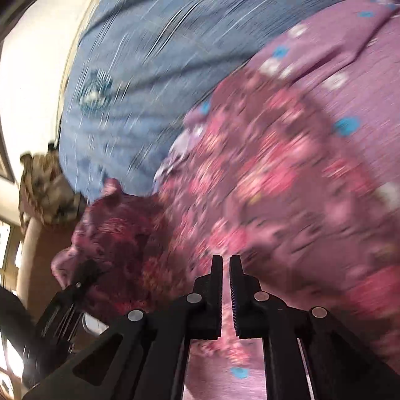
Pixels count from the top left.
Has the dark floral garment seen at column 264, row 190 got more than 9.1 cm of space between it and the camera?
yes
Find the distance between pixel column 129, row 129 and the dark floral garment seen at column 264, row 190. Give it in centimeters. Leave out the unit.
36.5
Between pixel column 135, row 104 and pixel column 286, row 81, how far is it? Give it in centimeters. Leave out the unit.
29.8
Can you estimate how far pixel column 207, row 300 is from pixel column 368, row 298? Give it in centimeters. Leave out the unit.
8.9
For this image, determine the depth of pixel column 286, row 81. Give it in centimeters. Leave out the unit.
16.3
